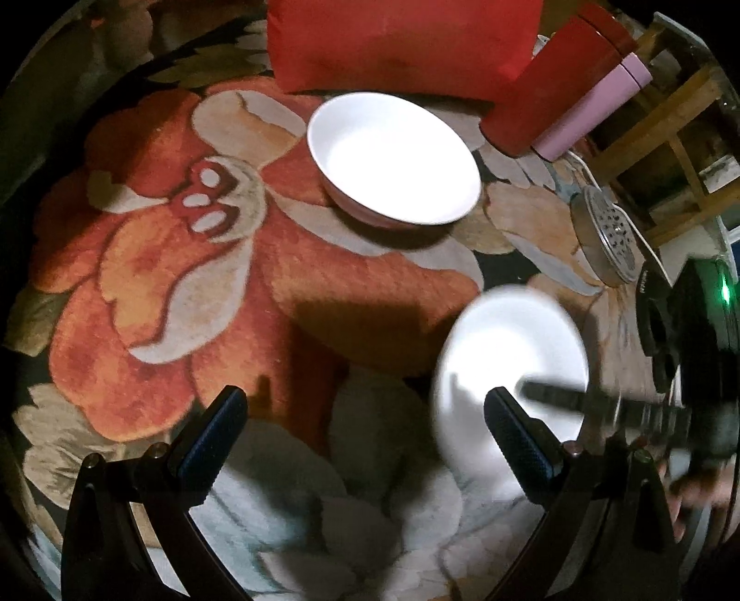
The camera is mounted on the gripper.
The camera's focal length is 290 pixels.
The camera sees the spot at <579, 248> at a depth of 268 millimetres.
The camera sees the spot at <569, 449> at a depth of 63 millimetres.
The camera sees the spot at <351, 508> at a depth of 136 millimetres.
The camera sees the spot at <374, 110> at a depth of 163 millimetres.
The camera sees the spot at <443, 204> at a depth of 164 millimetres.
